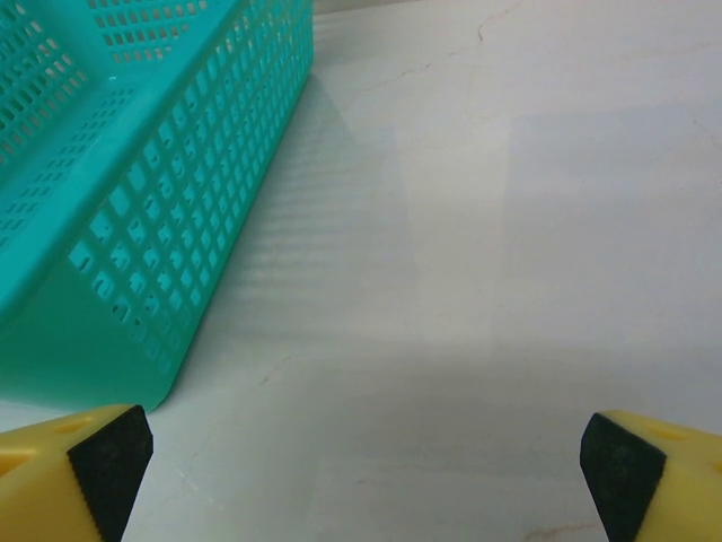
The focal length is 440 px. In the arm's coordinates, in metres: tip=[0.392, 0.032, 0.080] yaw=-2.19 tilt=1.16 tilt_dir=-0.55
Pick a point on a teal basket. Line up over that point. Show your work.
Teal basket: pixel (147, 110)
Going straight down, the gripper lands at: (399, 502)
Gap right in the picture ≈ -0.055 m
Gap up in the picture ≈ 0.080 m
Picture right, in the arm's axes = (cos(yaw), sin(yaw)) = (cos(-2.19), sin(-2.19)) = (-0.580, -0.814)
Picture up, in the arm's axes = (-sin(yaw), cos(yaw)) = (0.814, -0.580)
Move = gap right × picture right + gap up × picture up = -0.055 × (-0.580, -0.814) + 0.080 × (0.814, -0.580) = (0.097, -0.002) m
Target = tip + move = (0.392, 0.032) + (0.097, -0.002) = (0.489, 0.030) m
Distance to move = √(0.097² + (-0.002)²) = 0.097 m
Lined up before the move (within 0.02 m)? 0.097 ≥ 0.02, so no
